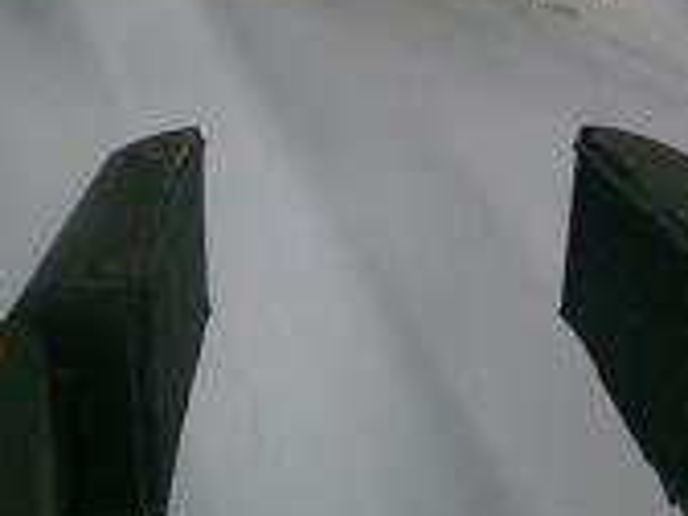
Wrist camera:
Query: What depth does the camera see the surface at (653,378) at (centimeters)?
Result: 8.6 centimetres.
Query: What depth does the camera see the surface at (178,346) at (centimeters)?
Result: 9.0 centimetres.
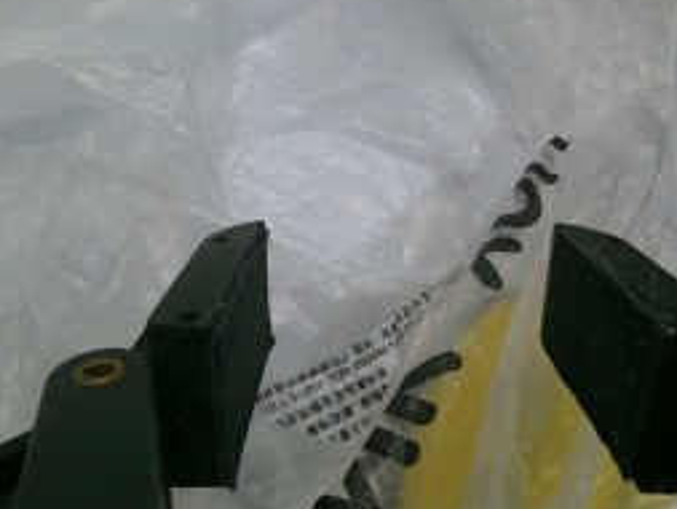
Query: What depth does the camera see the surface at (611,427) at (centimeters)?
Result: 8.0 centimetres.
Query: What depth does the camera see the surface at (70,73) at (centimeters)?
Result: 20.1 centimetres.
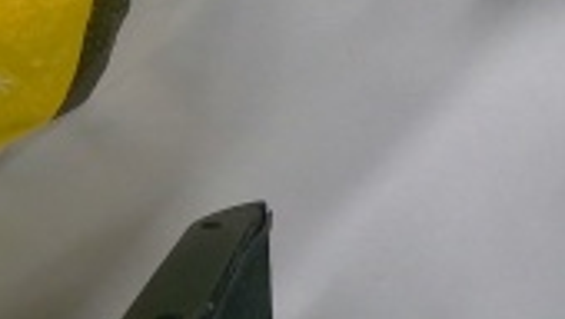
Query: What depth does the camera see the surface at (556,88) at (centimeters)?
Result: 18.4 centimetres.
Query: What depth does the camera see the surface at (161,161) at (centimeters)?
Result: 15.9 centimetres.
